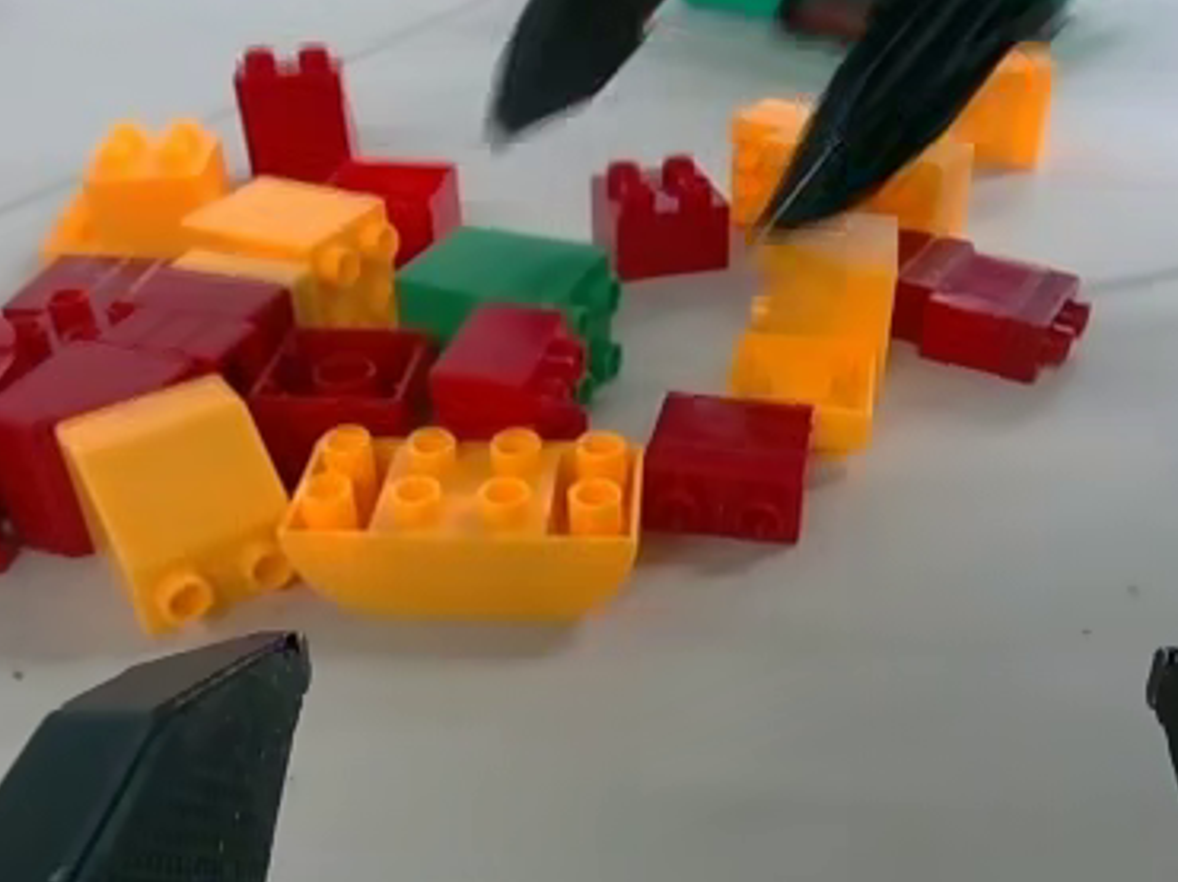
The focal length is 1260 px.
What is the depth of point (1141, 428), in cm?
28.0
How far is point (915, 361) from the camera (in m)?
0.300
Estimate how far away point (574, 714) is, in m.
0.211
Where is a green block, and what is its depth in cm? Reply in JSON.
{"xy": [475, 269], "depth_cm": 28.0}
